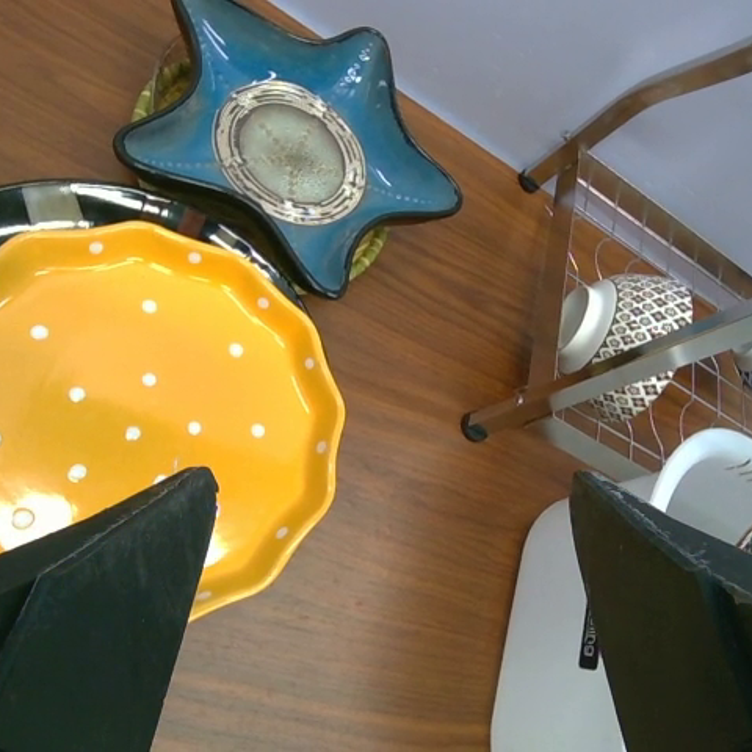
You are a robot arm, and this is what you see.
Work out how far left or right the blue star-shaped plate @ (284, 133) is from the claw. My estimate is 8.3 cm to the left.
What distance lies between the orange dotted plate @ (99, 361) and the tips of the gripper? Close to 20.7 cm.
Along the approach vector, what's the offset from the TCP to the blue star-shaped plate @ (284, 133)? Still 31.1 cm.
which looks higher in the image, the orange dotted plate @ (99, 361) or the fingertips In the image, the orange dotted plate @ (99, 361) appears higher than the fingertips.
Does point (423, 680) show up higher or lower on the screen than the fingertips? In the photo, point (423, 680) appears lower than the fingertips.
